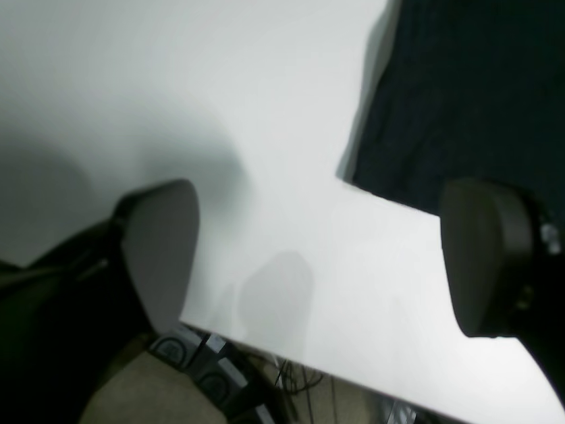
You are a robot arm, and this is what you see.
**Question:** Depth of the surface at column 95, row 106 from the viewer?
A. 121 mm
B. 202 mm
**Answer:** B. 202 mm

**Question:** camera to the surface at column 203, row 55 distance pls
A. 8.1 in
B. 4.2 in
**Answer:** A. 8.1 in

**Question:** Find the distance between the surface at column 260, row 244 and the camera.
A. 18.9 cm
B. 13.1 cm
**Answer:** A. 18.9 cm

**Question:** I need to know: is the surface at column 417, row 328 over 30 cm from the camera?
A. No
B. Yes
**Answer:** A. No

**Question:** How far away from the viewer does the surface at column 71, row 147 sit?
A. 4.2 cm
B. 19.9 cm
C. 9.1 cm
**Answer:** B. 19.9 cm

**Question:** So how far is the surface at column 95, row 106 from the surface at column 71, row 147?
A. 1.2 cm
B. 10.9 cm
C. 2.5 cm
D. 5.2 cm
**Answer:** C. 2.5 cm

